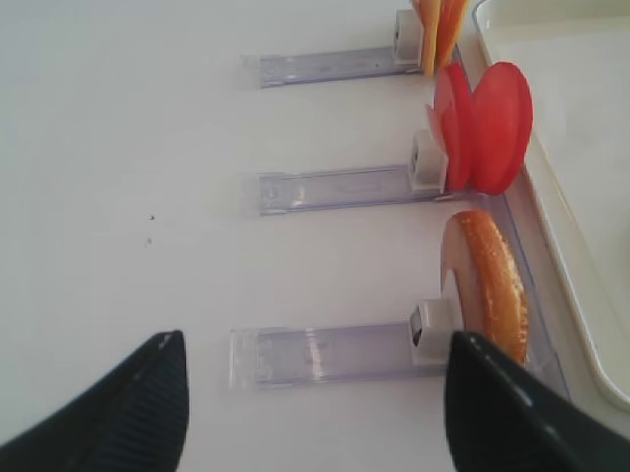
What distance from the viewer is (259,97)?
0.47m

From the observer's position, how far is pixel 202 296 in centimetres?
35.9

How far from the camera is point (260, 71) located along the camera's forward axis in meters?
0.48

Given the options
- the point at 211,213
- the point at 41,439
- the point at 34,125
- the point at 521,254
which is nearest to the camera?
the point at 41,439

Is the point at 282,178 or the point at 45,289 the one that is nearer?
the point at 45,289

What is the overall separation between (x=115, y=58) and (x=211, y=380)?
330 millimetres

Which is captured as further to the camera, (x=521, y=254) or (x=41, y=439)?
(x=521, y=254)

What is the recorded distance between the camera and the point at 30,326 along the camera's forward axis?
1.166 ft

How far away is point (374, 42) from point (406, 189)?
6.70 inches

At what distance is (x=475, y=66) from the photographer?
1.522 ft

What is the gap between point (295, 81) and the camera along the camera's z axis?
18.67 inches

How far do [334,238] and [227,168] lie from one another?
0.11 metres

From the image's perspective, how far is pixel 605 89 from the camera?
17.30 inches

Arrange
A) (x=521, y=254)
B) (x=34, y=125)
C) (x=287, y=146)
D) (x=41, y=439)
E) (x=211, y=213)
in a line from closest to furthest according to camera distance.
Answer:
(x=41, y=439)
(x=521, y=254)
(x=211, y=213)
(x=287, y=146)
(x=34, y=125)

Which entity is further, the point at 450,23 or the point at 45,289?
the point at 450,23

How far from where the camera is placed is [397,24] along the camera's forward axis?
454 millimetres

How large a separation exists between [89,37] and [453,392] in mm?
533

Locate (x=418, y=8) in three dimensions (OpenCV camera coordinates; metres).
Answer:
(0.080, -0.177, 0.433)

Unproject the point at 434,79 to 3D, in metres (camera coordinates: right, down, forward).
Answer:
(0.099, -0.130, 0.463)

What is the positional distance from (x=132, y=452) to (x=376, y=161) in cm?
34.8

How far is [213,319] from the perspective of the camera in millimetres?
349

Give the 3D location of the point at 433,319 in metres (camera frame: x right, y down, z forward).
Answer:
(0.062, 0.044, 0.293)

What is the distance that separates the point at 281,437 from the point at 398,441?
63 mm
